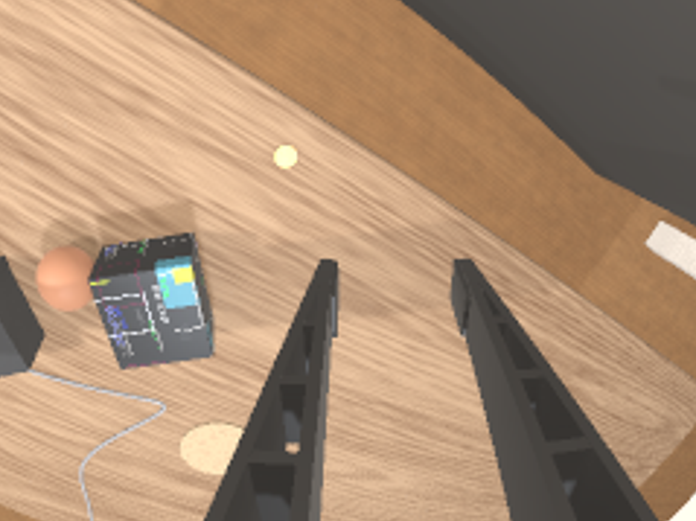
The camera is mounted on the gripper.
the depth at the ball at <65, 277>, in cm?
36.4 cm
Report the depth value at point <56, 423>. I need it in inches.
19.2 in
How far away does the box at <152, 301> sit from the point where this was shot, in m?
0.381 m
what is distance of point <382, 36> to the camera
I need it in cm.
111.9 cm
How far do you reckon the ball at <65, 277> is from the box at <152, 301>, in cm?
7.7 cm
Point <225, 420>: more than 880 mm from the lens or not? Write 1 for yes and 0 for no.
0
